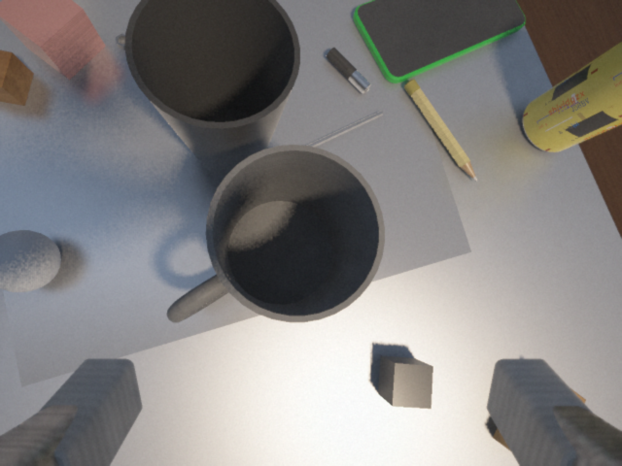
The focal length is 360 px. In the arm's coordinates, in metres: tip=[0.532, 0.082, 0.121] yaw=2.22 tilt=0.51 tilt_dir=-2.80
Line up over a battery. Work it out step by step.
Battery: at (348, 70)
Spot straight below the gripper: (268, 313)
Error right in the image ≈ 0.062 m
Error up in the image ≈ 0.198 m
Image right, in the arm's axes = (cos(yaw), sin(yaw)) = (cos(2.22), sin(2.22)) = (-0.605, 0.797)
Image up, in the arm's axes = (-sin(yaw), cos(yaw)) = (-0.797, -0.605)
Move = error right × image right + error up × image up = 0.062 × (-0.605, 0.797) + 0.198 × (-0.797, -0.605) = (-0.195, -0.070) m
New position = tip + move = (0.532, 0.082) + (-0.195, -0.070) = (0.337, 0.012) m
Length of the move = √((-0.195)² + (-0.070)²) = 0.207 m
Lined up before moving (within 0.02 m)? 0.207 ≥ 0.02, so no
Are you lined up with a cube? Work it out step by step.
Cube: at (53, 32)
Spot straight below the gripper: (268, 313)
Error right in the image ≈ -0.145 m
Error up in the image ≈ 0.186 m
Image right, in the arm's axes = (cos(yaw), sin(yaw)) = (cos(2.22), sin(2.22)) = (-0.605, 0.797)
Image up, in the arm's axes = (-sin(yaw), cos(yaw)) = (-0.797, -0.605)
Move = error right × image right + error up × image up = -0.145 × (-0.605, 0.797) + 0.186 × (-0.797, -0.605) = (-0.061, -0.228) m
New position = tip + move = (0.532, 0.082) + (-0.061, -0.228) = (0.471, -0.146) m
Length of the move = √((-0.061)² + (-0.228)²) = 0.236 m
Lined up (within 0.02 m)? 0.236 ≥ 0.02, so no
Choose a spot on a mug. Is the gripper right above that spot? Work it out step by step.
Mug: at (290, 237)
Spot straight below the gripper: (268, 313)
Error right in the image ≈ 0.015 m
Error up in the image ≈ 0.058 m
Image right, in the arm's axes = (cos(yaw), sin(yaw)) = (cos(2.22), sin(2.22)) = (-0.605, 0.797)
Image up, in the arm's axes = (-sin(yaw), cos(yaw)) = (-0.797, -0.605)
Move = error right × image right + error up × image up = 0.015 × (-0.605, 0.797) + 0.058 × (-0.797, -0.605) = (-0.055, -0.023) m
New position = tip + move = (0.532, 0.082) + (-0.055, -0.023) = (0.477, 0.059) m
Length of the move = √((-0.055)² + (-0.023)²) = 0.060 m
Lined up (within 0.02 m)? 0.060 ≥ 0.02, so no
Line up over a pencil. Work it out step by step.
Pencil: at (439, 127)
Spot straight below the gripper: (268, 313)
Error right in the image ≈ 0.142 m
Error up in the image ≈ 0.154 m
Image right, in the arm's axes = (cos(yaw), sin(yaw)) = (cos(2.22), sin(2.22)) = (-0.605, 0.797)
Image up, in the arm's axes = (-sin(yaw), cos(yaw)) = (-0.797, -0.605)
Move = error right × image right + error up × image up = 0.142 × (-0.605, 0.797) + 0.154 × (-0.797, -0.605) = (-0.209, 0.020) m
New position = tip + move = (0.532, 0.082) + (-0.209, 0.020) = (0.323, 0.102) m
Length of the move = √((-0.209)² + 0.020²) = 0.210 m
Lined up before moving (within 0.02 m)? 0.210 ≥ 0.02, so no
